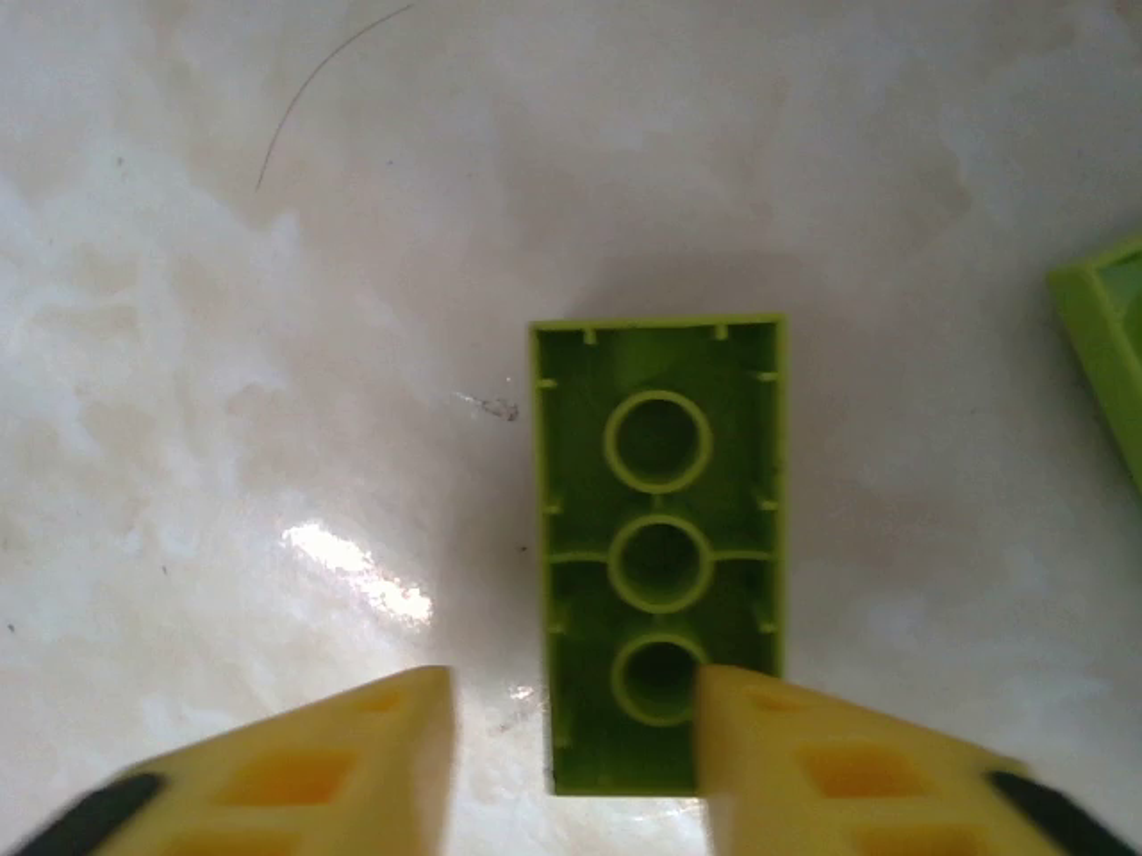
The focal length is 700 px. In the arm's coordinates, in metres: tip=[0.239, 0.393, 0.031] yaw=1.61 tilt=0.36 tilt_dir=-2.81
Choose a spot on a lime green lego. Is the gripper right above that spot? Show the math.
Lime green lego: pixel (662, 535)
Spot straight below the gripper: (578, 690)
Gap right in the picture ≈ 0.011 m
Gap up in the picture ≈ 0.022 m
Picture right, in the arm's axes = (cos(yaw), sin(yaw)) = (cos(1.61), sin(1.61)) = (-0.039, 0.999)
Picture up, in the arm's axes = (-sin(yaw), cos(yaw)) = (-0.999, -0.039)
Move = gap right × picture right + gap up × picture up = 0.011 × (-0.039, 0.999) + 0.022 × (-0.999, -0.039) = (-0.022, 0.010) m
New position = tip + move = (0.239, 0.393) + (-0.022, 0.010) = (0.217, 0.403) m
Length of the move = √((-0.022)² + 0.010²) = 0.024 m
Lined up (within 0.02 m)? 0.024 ≥ 0.02, so no
